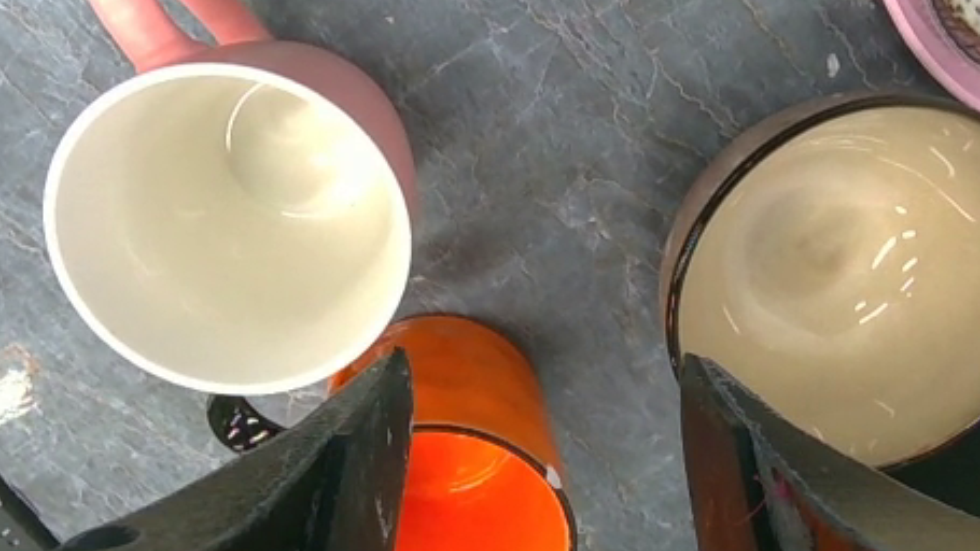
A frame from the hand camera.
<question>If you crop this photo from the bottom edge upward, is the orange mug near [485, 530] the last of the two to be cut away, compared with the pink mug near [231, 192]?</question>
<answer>No</answer>
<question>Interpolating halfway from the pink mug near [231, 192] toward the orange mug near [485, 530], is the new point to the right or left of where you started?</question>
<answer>Right</answer>
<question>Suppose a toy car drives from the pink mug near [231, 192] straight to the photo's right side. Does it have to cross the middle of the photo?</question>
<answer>Yes</answer>
